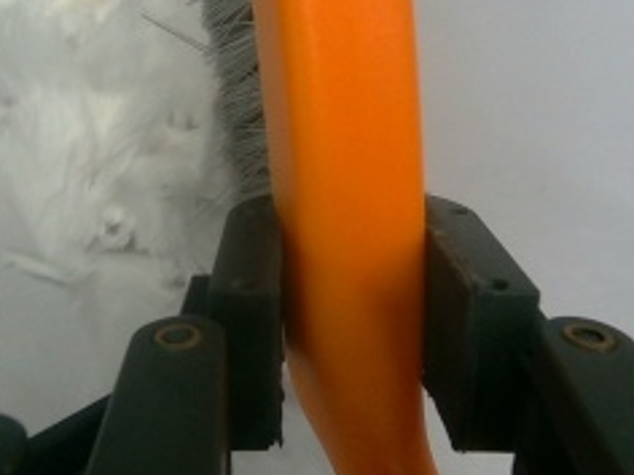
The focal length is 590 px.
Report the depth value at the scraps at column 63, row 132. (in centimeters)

It's roughly 17.7cm from the lens.

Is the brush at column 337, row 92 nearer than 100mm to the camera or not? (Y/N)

Y

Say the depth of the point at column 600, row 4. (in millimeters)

Approximately 187mm.

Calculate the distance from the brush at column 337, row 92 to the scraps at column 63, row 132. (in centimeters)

Estimated: 12.5cm.

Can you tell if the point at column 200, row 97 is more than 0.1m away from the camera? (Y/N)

Y

